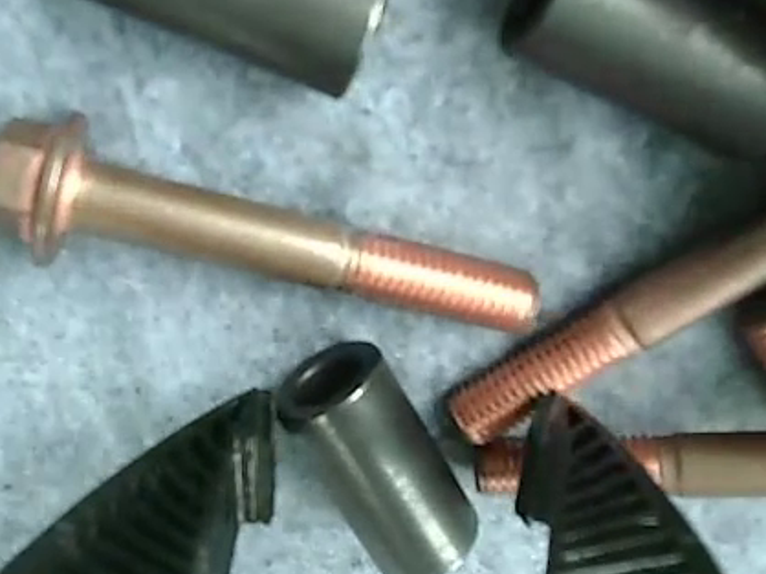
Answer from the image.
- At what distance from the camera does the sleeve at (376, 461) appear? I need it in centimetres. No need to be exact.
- Maybe 11 cm.
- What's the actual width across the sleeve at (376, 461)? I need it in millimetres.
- Maybe 16 mm.
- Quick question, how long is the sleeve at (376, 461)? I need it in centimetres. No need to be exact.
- around 4 cm
